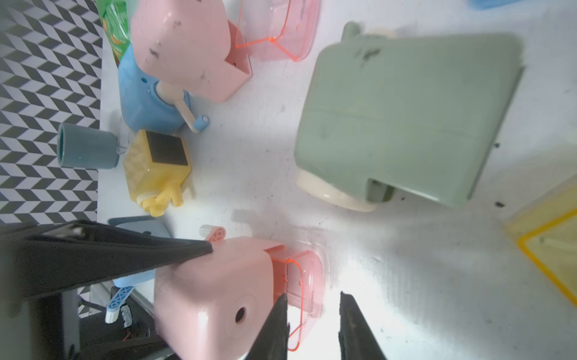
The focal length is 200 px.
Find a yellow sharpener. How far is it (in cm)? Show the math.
Pixel: (156, 168)
Endpoints: (145, 211), (165, 135)
Apparent span = √((165 - 145)² + (211 - 135)²) = 79 px
Physical span ≈ 8.7 cm
Depth = focal length × physical span / apparent span = 200 × 8.7 / 79 = 22.0 cm
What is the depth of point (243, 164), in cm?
19.5
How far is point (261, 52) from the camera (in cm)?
18.4
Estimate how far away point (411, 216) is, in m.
0.118
